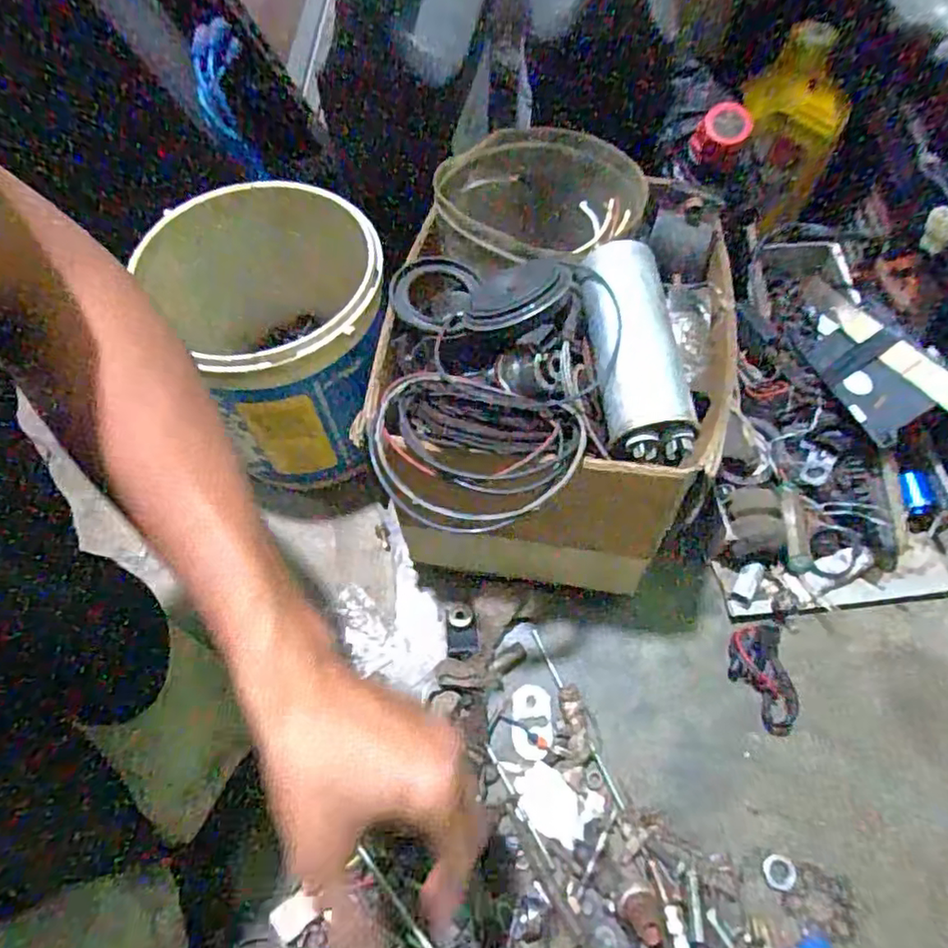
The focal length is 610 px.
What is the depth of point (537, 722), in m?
0.474
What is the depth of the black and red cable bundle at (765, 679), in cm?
47.4
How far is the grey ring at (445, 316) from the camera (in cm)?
42.0
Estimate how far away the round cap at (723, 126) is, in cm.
45.1
